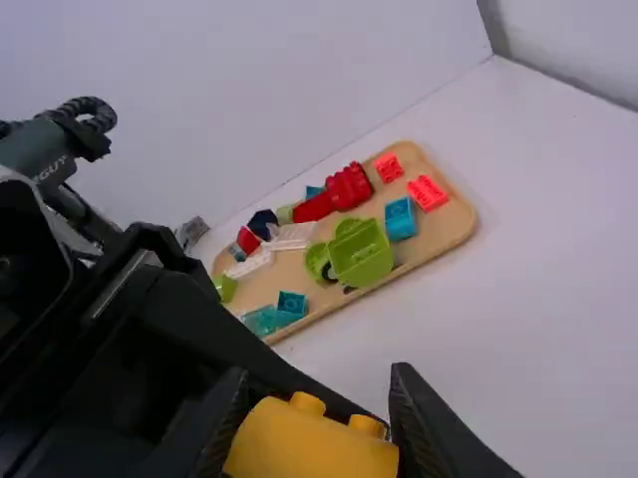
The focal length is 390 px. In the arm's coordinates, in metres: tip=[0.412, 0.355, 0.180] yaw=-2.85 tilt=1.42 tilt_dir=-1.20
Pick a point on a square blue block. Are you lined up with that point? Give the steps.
Square blue block: pixel (401, 220)
Spot straight below the gripper: (351, 414)
Offset right in the picture: about -0.002 m
Offset up in the picture: about 0.324 m
Picture right, in the arm's axes = (cos(yaw), sin(yaw)) = (cos(-2.85), sin(-2.85)) = (-0.958, -0.287)
Picture up, in the arm's axes = (-sin(yaw), cos(yaw)) = (0.287, -0.958)
Move = offset right * picture right + offset up * picture up = -0.002 * (-0.958, -0.287) + 0.324 * (0.287, -0.958) = (0.095, -0.310) m
Target = tip + move = (0.412, 0.355) + (0.095, -0.310) = (0.507, 0.045) m
Length of the move = sqrt(0.095^2 + (-0.310)^2) = 0.324 m
Lined up (within 0.02 m)? 0.324 >= 0.02, so no
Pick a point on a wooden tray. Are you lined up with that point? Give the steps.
Wooden tray: pixel (446, 224)
Spot straight below the gripper: (351, 414)
Offset right in the picture: about 0.041 m
Offset up in the picture: about 0.307 m
Picture right, in the arm's axes = (cos(yaw), sin(yaw)) = (cos(-2.85), sin(-2.85)) = (-0.958, -0.287)
Picture up, in the arm's axes = (-sin(yaw), cos(yaw)) = (0.287, -0.958)
Move = offset right * picture right + offset up * picture up = 0.041 * (-0.958, -0.287) + 0.307 * (0.287, -0.958) = (0.049, -0.306) m
Target = tip + move = (0.412, 0.355) + (0.049, -0.306) = (0.461, 0.049) m
Length of the move = sqrt(0.049^2 + (-0.306)^2) = 0.310 m
Lined up (within 0.02 m)? 0.310 >= 0.02, so no
